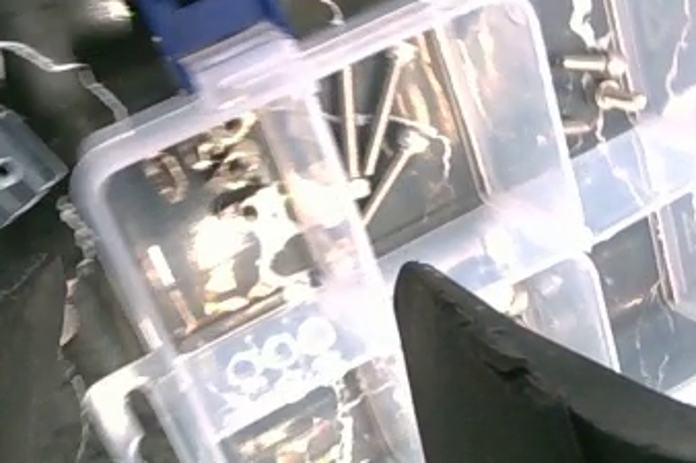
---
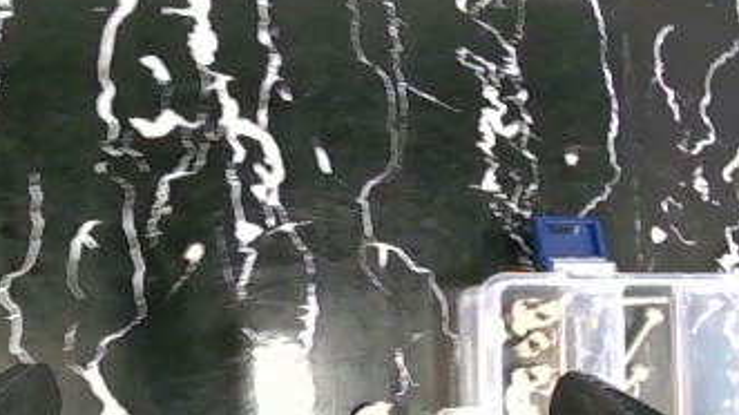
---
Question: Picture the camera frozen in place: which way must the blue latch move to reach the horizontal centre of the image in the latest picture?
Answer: Left

